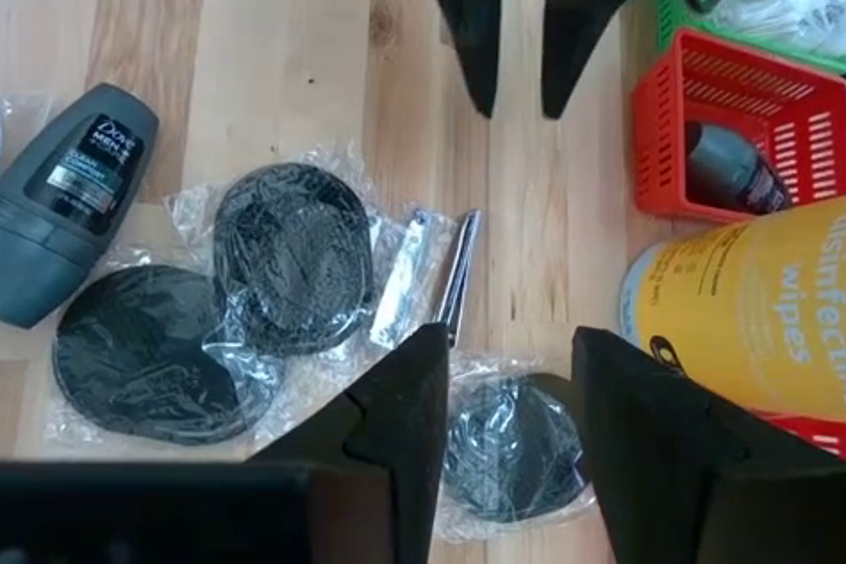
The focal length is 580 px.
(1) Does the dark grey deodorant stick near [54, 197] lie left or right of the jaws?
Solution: My answer: left.
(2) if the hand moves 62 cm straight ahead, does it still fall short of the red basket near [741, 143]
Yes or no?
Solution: no
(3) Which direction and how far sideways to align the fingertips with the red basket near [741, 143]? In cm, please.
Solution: About 17.0 cm to the right, I think.
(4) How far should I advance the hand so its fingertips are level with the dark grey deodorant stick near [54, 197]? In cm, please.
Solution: Around 12.1 cm forward.
